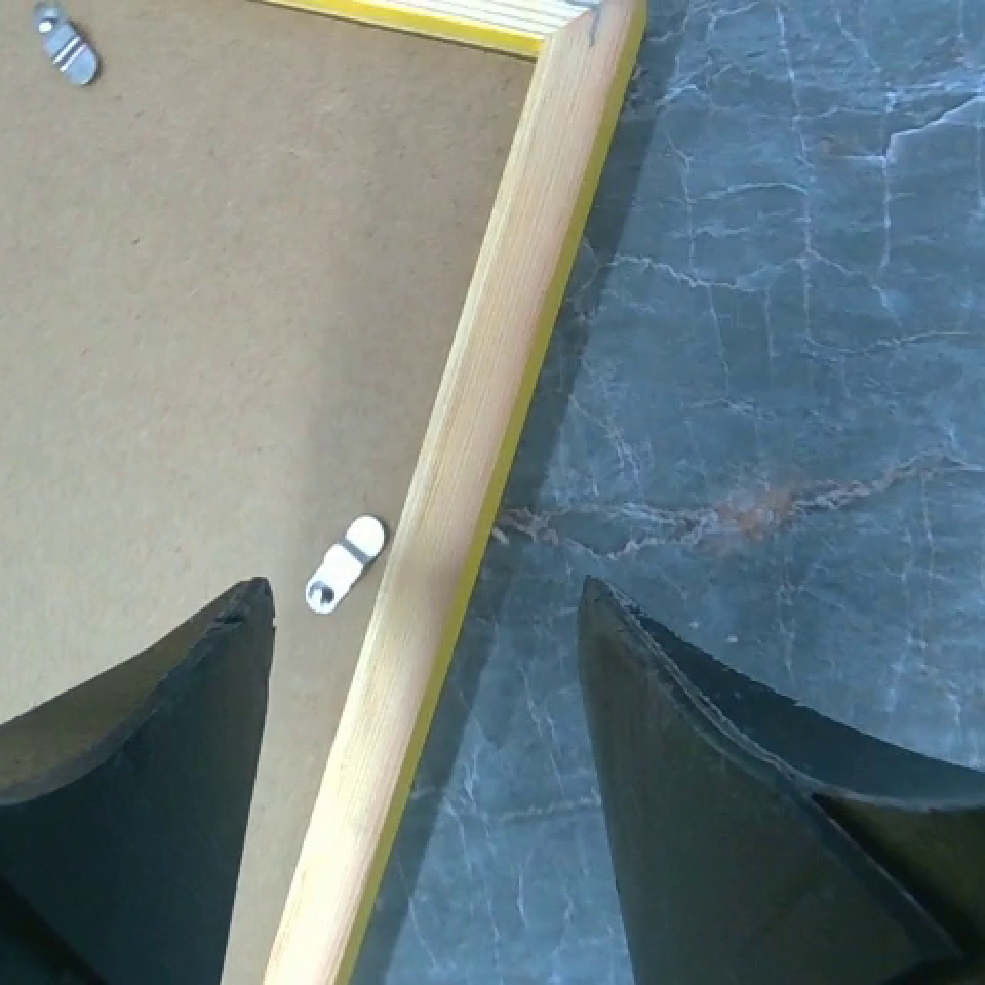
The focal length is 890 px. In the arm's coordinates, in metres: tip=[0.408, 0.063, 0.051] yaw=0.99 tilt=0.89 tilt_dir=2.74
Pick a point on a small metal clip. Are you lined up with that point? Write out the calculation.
Small metal clip: at (68, 50)
Where the gripper would land if it went straight down: (466, 574)
Gap right in the image ~ -0.089 m
Gap up in the image ~ 0.117 m
Image right, in the arm's axes = (cos(yaw), sin(yaw)) = (cos(0.99), sin(0.99)) = (0.549, 0.836)
Image up, in the arm's axes = (-sin(yaw), cos(yaw)) = (-0.836, 0.549)
Move = gap right * image right + gap up * image up = -0.089 * (0.549, 0.836) + 0.117 * (-0.836, 0.549) = (-0.147, -0.010) m
Target = tip + move = (0.408, 0.063) + (-0.147, -0.010) = (0.261, 0.053) m
Length of the move = sqrt((-0.147)**2 + (-0.010)**2) = 0.147 m
Lined up (within 0.02 m)? 0.147 >= 0.02, so no
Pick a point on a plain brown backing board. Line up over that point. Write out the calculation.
Plain brown backing board: at (9, 329)
Where the gripper would land if it went straight down: (466, 574)
Gap right in the image ~ -0.107 m
Gap up in the image ~ 0.055 m
Image right, in the arm's axes = (cos(yaw), sin(yaw)) = (cos(0.99), sin(0.99)) = (0.549, 0.836)
Image up, in the arm's axes = (-sin(yaw), cos(yaw)) = (-0.836, 0.549)
Move = gap right * image right + gap up * image up = -0.107 * (0.549, 0.836) + 0.055 * (-0.836, 0.549) = (-0.105, -0.059) m
Target = tip + move = (0.408, 0.063) + (-0.105, -0.059) = (0.303, 0.004) m
Length of the move = sqrt((-0.105)**2 + (-0.059)**2) = 0.120 m
Lined up before the move (within 0.02 m)? 0.120 >= 0.02, so no
